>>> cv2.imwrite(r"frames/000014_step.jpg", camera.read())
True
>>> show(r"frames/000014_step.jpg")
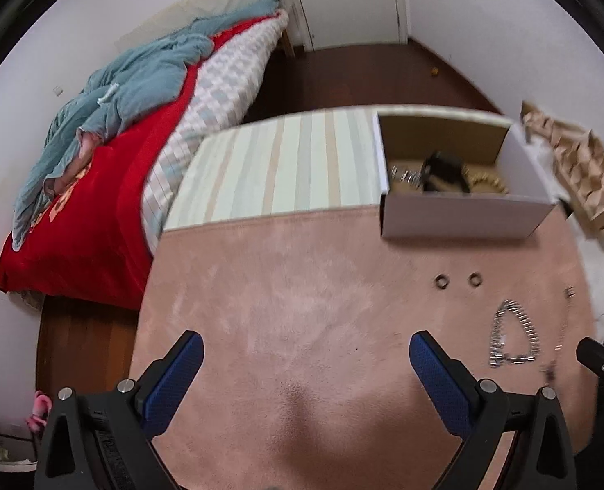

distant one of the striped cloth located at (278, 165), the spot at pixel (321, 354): the striped cloth located at (278, 165)
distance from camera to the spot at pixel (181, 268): 28 cm
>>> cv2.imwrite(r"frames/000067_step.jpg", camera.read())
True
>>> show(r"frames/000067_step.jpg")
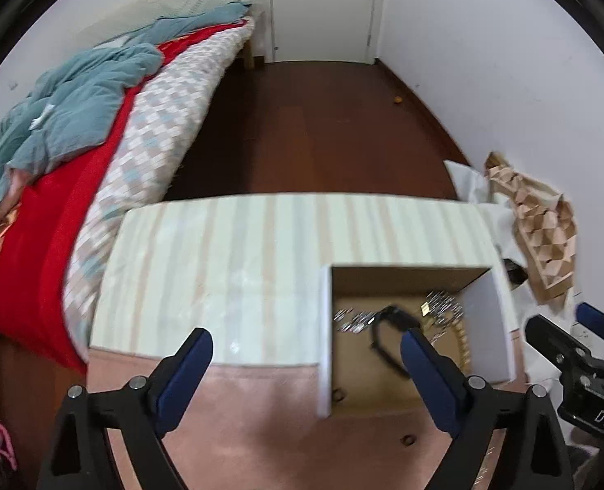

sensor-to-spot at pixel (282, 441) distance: 18 cm
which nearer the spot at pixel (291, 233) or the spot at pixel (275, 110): the spot at pixel (291, 233)
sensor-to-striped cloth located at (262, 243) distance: 29 cm
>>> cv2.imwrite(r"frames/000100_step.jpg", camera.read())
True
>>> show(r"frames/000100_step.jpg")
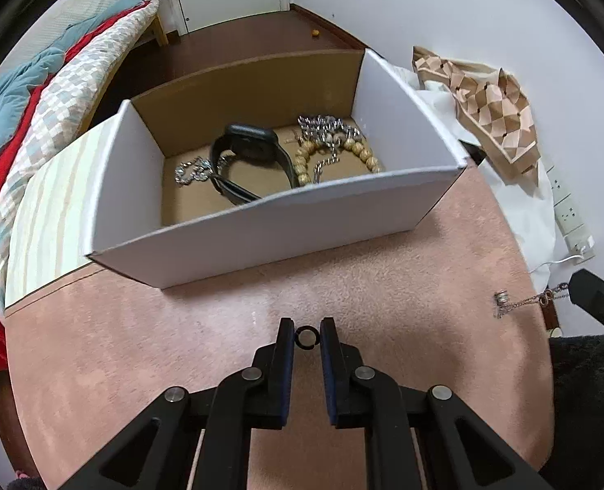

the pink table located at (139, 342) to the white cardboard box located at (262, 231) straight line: 12 cm
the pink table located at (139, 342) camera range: 13 cm
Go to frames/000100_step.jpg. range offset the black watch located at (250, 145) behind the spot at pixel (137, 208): 3 cm
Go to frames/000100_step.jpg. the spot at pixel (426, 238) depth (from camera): 16 cm
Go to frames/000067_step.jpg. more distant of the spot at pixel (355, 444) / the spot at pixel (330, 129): the spot at pixel (330, 129)
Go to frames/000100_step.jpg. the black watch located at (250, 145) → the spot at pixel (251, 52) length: 137 cm
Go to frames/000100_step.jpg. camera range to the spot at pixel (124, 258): 9 cm
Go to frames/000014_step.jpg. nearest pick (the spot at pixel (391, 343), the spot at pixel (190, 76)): the spot at pixel (391, 343)
